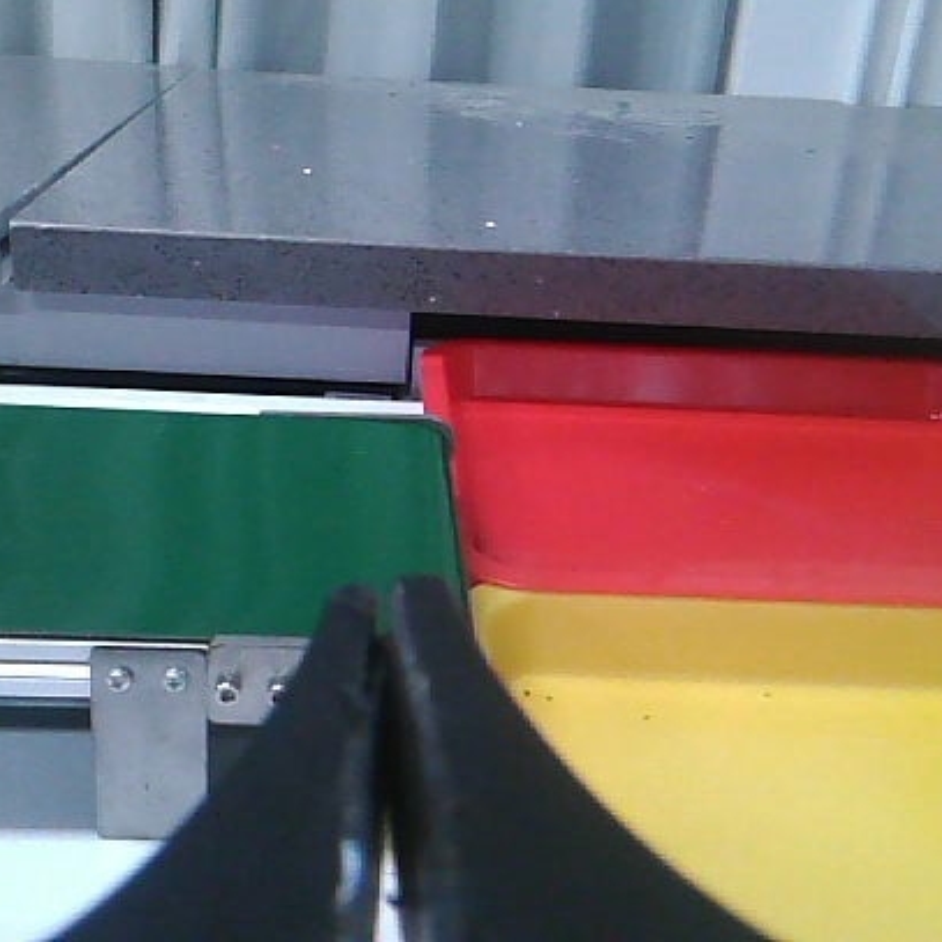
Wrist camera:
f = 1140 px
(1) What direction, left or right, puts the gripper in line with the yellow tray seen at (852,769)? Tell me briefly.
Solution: Easy: right.
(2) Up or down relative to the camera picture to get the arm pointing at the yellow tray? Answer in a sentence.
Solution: Go down to aim at the yellow tray.
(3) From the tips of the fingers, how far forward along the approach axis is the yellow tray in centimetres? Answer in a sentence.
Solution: It's 21.5 centimetres.
